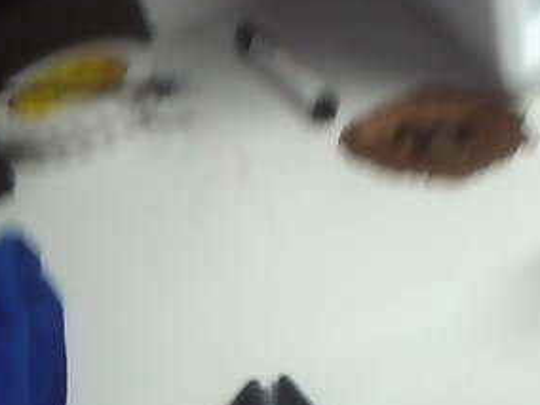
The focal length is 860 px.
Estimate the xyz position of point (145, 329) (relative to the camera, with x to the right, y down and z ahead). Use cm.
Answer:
(-5.8, 6.0, 40.4)

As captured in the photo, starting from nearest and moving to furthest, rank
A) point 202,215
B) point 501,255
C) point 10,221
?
point 501,255
point 202,215
point 10,221

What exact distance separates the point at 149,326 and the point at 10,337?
0.062m

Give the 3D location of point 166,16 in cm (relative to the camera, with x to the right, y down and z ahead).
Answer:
(-8.2, -14.7, 67.6)

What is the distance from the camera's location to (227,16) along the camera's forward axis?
0.665 metres

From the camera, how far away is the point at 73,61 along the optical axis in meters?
0.619

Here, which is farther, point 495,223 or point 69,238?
point 69,238

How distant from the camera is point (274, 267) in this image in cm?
41.1

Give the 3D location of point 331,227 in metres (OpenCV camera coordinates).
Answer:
(0.030, 0.012, 0.421)

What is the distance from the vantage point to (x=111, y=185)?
51.6cm

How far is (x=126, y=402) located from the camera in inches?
14.58

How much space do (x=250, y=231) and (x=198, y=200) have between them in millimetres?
48

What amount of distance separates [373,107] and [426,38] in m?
0.076

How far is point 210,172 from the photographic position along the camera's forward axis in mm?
495

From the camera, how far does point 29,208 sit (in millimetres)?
524

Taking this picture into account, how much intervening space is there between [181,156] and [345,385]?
219mm

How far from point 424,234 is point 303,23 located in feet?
0.858

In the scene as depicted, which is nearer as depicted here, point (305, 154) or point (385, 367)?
point (385, 367)

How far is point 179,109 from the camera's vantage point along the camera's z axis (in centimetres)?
56.7

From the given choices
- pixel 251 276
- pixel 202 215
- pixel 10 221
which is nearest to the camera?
pixel 251 276

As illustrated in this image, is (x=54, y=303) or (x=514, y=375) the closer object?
(x=514, y=375)

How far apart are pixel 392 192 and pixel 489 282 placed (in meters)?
0.083

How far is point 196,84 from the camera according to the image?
1.931 ft
